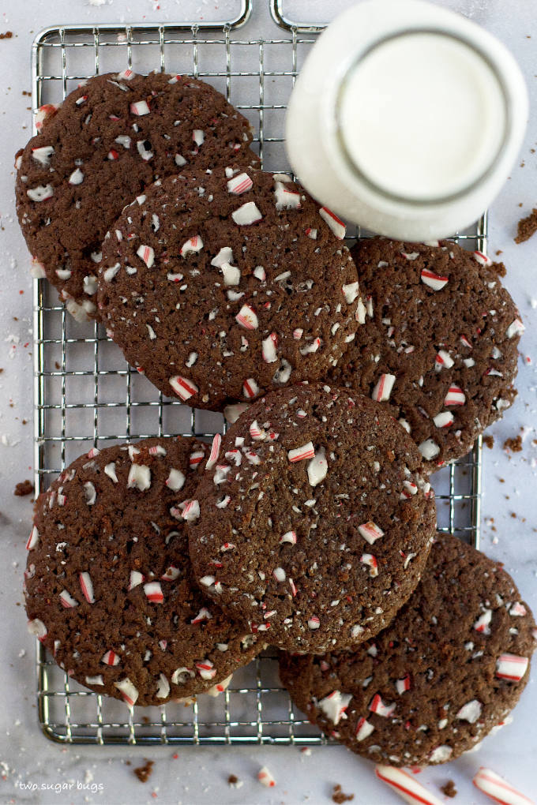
Where along the depth axis is the round cookie at (129, 577), counting from the camera? 30.0 cm.
What does the round cookie at (129, 577) measure lengthwise? 8.0 cm.
